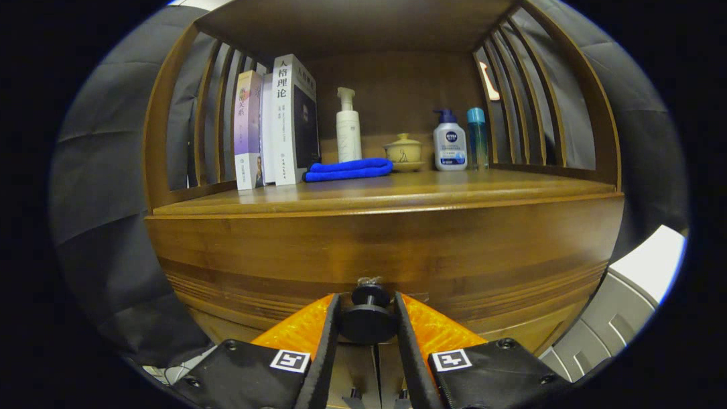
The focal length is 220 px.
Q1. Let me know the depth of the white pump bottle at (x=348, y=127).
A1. Approx. 14.7 in.

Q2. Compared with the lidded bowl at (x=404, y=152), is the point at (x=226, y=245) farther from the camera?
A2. No.

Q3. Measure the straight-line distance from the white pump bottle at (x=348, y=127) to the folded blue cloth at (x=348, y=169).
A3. Approx. 4.2 in.

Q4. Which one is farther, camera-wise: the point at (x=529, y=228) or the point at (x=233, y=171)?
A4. The point at (x=233, y=171).

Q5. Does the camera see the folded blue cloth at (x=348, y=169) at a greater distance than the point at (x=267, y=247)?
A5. Yes.

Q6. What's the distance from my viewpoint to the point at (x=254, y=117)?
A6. Approx. 12.2 in.

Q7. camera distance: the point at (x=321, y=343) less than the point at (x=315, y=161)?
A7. Yes.

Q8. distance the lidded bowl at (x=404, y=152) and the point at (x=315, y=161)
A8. Approx. 7.1 in.

